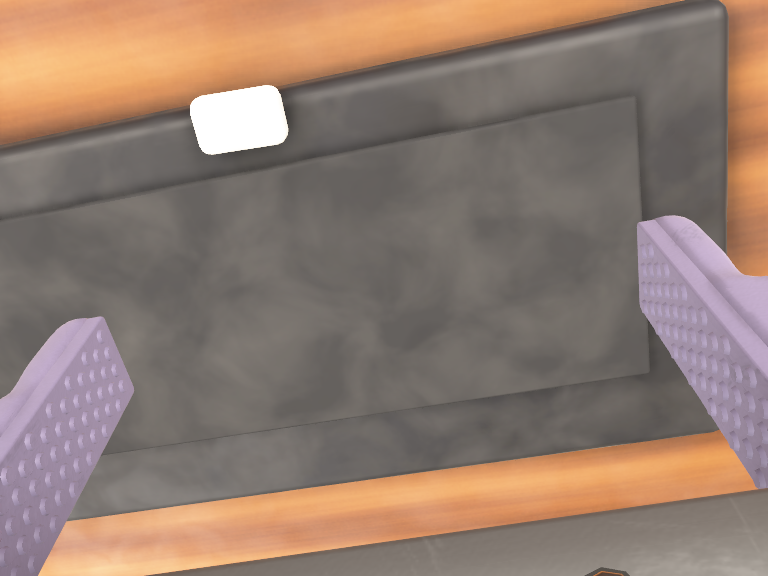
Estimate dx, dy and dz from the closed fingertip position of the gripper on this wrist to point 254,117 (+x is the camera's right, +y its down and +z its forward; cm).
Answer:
(-5.0, -7.4, 14.2)

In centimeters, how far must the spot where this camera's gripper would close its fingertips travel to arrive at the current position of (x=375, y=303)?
19.2

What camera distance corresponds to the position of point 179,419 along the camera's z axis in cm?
38.1

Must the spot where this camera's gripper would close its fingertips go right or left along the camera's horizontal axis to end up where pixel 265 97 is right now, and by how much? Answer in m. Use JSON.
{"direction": "left", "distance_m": 0.045}

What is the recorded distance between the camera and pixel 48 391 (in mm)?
128

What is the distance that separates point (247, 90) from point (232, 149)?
0.03 meters

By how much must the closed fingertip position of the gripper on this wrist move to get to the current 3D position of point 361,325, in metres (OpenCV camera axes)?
(-0.008, 0.013, 0.198)

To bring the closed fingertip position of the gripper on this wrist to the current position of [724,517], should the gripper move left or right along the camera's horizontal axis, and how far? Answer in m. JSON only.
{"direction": "right", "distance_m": 0.031}

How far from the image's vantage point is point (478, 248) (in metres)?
0.33

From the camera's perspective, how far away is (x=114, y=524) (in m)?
0.45

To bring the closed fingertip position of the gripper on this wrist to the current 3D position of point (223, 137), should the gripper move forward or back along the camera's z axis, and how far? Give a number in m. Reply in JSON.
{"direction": "forward", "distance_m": 0.146}

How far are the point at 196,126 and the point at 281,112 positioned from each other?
0.04 metres

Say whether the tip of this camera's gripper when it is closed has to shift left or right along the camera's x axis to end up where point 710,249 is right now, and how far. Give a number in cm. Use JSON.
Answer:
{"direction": "right", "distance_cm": 6.0}

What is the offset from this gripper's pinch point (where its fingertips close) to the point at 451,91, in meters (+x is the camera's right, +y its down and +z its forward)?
(0.031, -0.087, 0.148)

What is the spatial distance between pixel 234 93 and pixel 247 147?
0.02m

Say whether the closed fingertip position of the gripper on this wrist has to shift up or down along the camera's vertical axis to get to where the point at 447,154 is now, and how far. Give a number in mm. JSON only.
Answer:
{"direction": "up", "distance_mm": 62}

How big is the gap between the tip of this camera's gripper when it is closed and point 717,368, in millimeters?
69

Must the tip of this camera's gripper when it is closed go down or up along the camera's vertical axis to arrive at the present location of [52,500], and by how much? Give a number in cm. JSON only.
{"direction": "down", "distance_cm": 3.2}

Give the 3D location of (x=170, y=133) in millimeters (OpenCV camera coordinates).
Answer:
(-93, -67, 313)

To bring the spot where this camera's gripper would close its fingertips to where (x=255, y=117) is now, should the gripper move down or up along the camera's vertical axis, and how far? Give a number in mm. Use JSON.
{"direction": "up", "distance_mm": 74}
